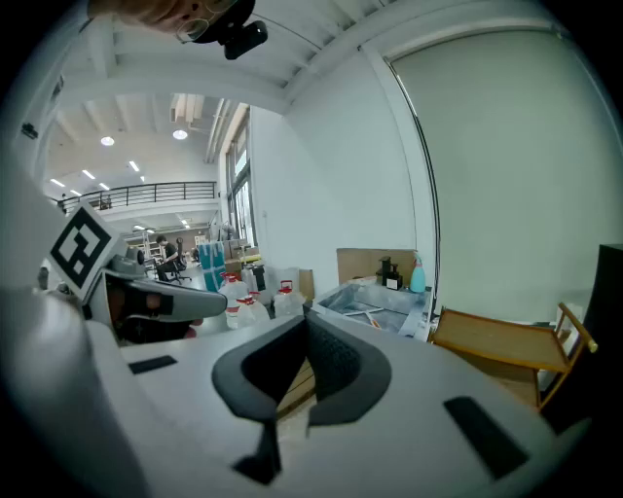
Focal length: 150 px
> Is point (374, 289) farther from the camera than the squeegee at (369, 315)?
Yes.
> What's the spatial distance between point (261, 262) and the squeegee at (369, 315)? Use mm. Tell me briefly.
Looks like 1929mm.
> Verify: point (206, 127) has smaller depth from the camera than point (360, 233).
No.
